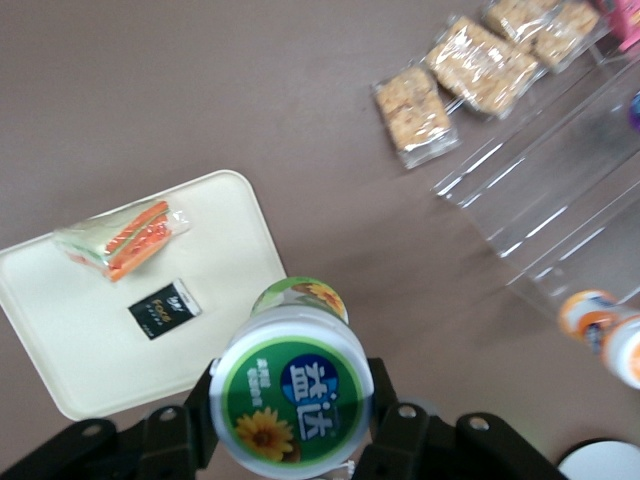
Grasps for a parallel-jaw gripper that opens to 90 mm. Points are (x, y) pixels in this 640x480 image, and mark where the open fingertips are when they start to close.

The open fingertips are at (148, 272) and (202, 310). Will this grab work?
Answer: No

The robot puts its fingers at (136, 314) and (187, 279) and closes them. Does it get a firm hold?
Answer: Yes

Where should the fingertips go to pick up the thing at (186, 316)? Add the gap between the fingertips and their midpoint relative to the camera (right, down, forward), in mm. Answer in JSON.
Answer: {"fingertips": [[152, 286], [182, 327]], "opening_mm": 69, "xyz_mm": [-212, 90, 519]}

